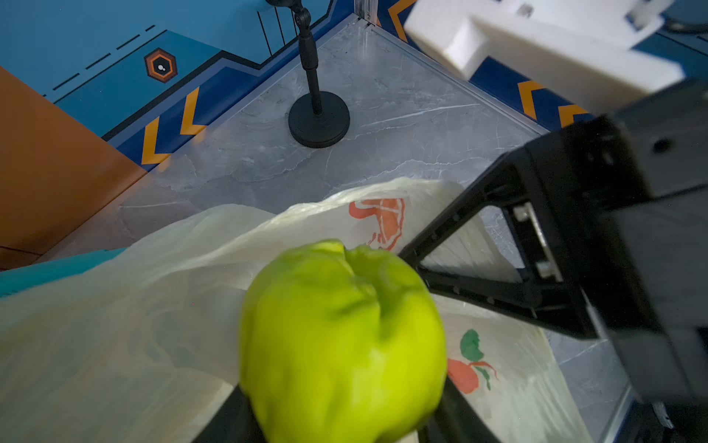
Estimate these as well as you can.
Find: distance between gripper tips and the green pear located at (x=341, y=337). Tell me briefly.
roughly 43 mm
